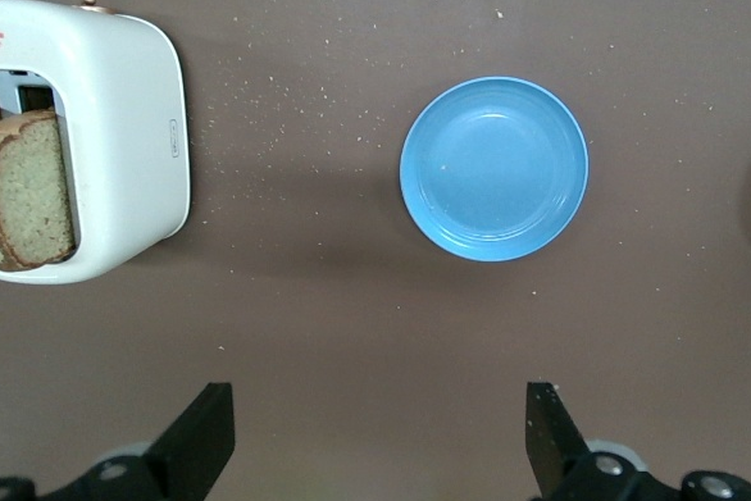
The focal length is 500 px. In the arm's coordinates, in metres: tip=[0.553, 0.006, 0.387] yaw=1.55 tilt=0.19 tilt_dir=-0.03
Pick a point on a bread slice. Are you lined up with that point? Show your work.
Bread slice: at (33, 205)
Going straight down, the gripper lands at: (403, 169)
Offset right in the picture ≈ -0.263 m
Offset up in the picture ≈ 0.014 m (measured parallel to the ground, though from here the point appears below the landing spot)
Picture right, in the arm's axes = (cos(yaw), sin(yaw)) = (cos(1.55), sin(1.55)) = (0.021, 1.000)
Picture up, in the arm's axes = (-sin(yaw), cos(yaw)) = (-1.000, 0.021)
Move = offset right × picture right + offset up × picture up = -0.263 × (0.021, 1.000) + 0.014 × (-1.000, 0.021) = (-0.020, -0.263) m
New position = tip + move = (0.553, 0.006) + (-0.020, -0.263) = (0.533, -0.257) m
Length of the move = √((-0.020)² + (-0.263)²) = 0.264 m
Lined up (within 0.02 m)? 0.264 ≥ 0.02, so no
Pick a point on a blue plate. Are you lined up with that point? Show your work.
Blue plate: at (495, 155)
Going straight down, the gripper lands at: (403, 169)
Offset right in the picture ≈ 0.099 m
Offset up in the picture ≈ 0.010 m
Picture right, in the arm's axes = (cos(yaw), sin(yaw)) = (cos(1.55), sin(1.55)) = (0.021, 1.000)
Picture up, in the arm's axes = (-sin(yaw), cos(yaw)) = (-1.000, 0.021)
Move = offset right × picture right + offset up × picture up = 0.099 × (0.021, 1.000) + 0.010 × (-1.000, 0.021) = (-0.008, 0.099) m
New position = tip + move = (0.553, 0.006) + (-0.008, 0.099) = (0.545, 0.105) m
Length of the move = √((-0.008)² + 0.099²) = 0.099 m
Lined up (within 0.02 m)? 0.099 ≥ 0.02, so no
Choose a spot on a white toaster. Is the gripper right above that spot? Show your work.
White toaster: at (108, 68)
Going straight down, the gripper lands at: (403, 169)
Offset right in the picture ≈ -0.227 m
Offset up in the picture ≈ 0.107 m
Picture right, in the arm's axes = (cos(yaw), sin(yaw)) = (cos(1.55), sin(1.55)) = (0.021, 1.000)
Picture up, in the arm's axes = (-sin(yaw), cos(yaw)) = (-1.000, 0.021)
Move = offset right × picture right + offset up × picture up = -0.227 × (0.021, 1.000) + 0.107 × (-1.000, 0.021) = (-0.112, -0.225) m
New position = tip + move = (0.553, 0.006) + (-0.112, -0.225) = (0.441, -0.219) m
Length of the move = √((-0.112)² + (-0.225)²) = 0.251 m
Lined up (within 0.02 m)? 0.251 ≥ 0.02, so no
